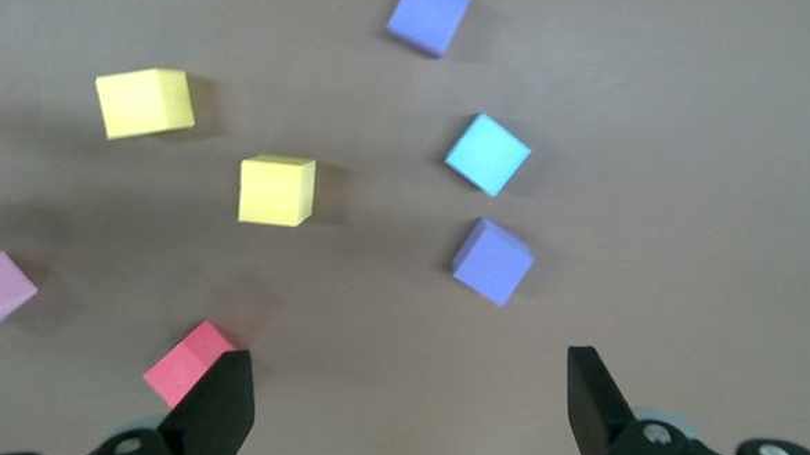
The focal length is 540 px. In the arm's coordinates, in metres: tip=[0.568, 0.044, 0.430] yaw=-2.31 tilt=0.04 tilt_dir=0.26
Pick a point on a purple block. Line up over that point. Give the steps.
Purple block: pixel (492, 260)
Spot straight below the gripper: (446, 179)
Gap right in the image ≈ 0.047 m
Gap up in the image ≈ -0.076 m
Image right, in the arm's axes = (cos(yaw), sin(yaw)) = (cos(-2.31), sin(-2.31)) = (-0.674, -0.739)
Image up, in the arm's axes = (-sin(yaw), cos(yaw)) = (0.739, -0.674)
Move = gap right · image right + gap up · image up = 0.047 · (-0.674, -0.739) + (-0.076) · (0.739, -0.674) = (-0.088, 0.016) m
Goal = tip + move = (0.568, 0.044) + (-0.088, 0.016) = (0.480, 0.060) m
Length of the move = √((-0.088)² + 0.016²) = 0.089 m
Lined up before moving (within 0.02 m)? 0.089 ≥ 0.02, so no
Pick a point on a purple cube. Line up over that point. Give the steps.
Purple cube: pixel (429, 14)
Spot straight below the gripper: (446, 179)
Gap right in the image ≈ -0.013 m
Gap up in the image ≈ 0.170 m
Image right, in the arm's axes = (cos(yaw), sin(yaw)) = (cos(-2.31), sin(-2.31)) = (-0.674, -0.739)
Image up, in the arm's axes = (-sin(yaw), cos(yaw)) = (0.739, -0.674)
Move = gap right · image right + gap up · image up = -0.013 · (-0.674, -0.739) + 0.170 · (0.739, -0.674) = (0.134, -0.105) m
Goal = tip + move = (0.568, 0.044) + (0.134, -0.105) = (0.702, -0.061) m
Length of the move = √(0.134² + (-0.105)²) = 0.170 m
Lined up before moving (within 0.02 m)? 0.170 ≥ 0.02, so no
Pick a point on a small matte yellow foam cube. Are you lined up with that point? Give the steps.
Small matte yellow foam cube: pixel (274, 181)
Spot straight below the gripper: (446, 179)
Gap right in the image ≈ -0.170 m
Gap up in the image ≈ 0.009 m
Image right, in the arm's axes = (cos(yaw), sin(yaw)) = (cos(-2.31), sin(-2.31)) = (-0.674, -0.739)
Image up, in the arm's axes = (-sin(yaw), cos(yaw)) = (0.739, -0.674)
Move = gap right · image right + gap up · image up = -0.170 · (-0.674, -0.739) + 0.009 · (0.739, -0.674) = (0.121, 0.120) m
Goal = tip + move = (0.568, 0.044) + (0.121, 0.120) = (0.689, 0.164) m
Length of the move = √(0.121² + 0.120²) = 0.170 m
Lined up (within 0.02 m)? 0.170 ≥ 0.02, so no
